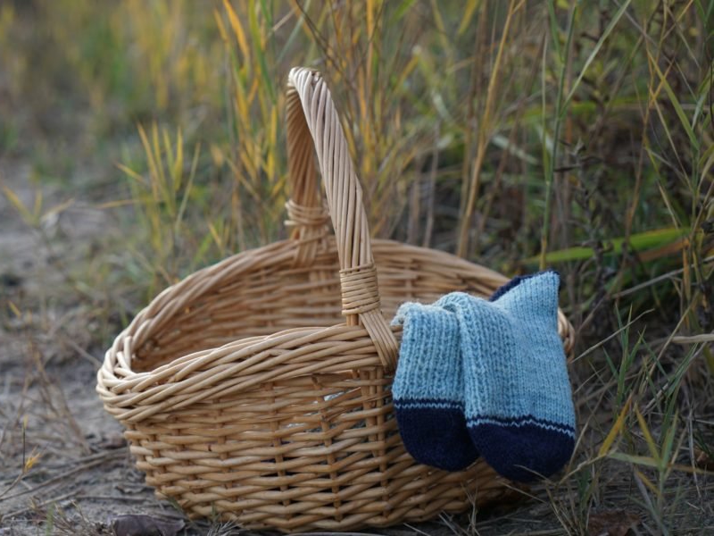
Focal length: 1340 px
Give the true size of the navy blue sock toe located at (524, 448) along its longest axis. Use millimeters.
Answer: 76 mm
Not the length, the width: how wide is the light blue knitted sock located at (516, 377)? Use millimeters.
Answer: 82 mm
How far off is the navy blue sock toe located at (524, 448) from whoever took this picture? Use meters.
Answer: 1.049 m
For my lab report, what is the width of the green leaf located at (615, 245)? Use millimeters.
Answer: 15 mm
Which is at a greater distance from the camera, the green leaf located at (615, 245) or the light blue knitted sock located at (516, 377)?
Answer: the green leaf
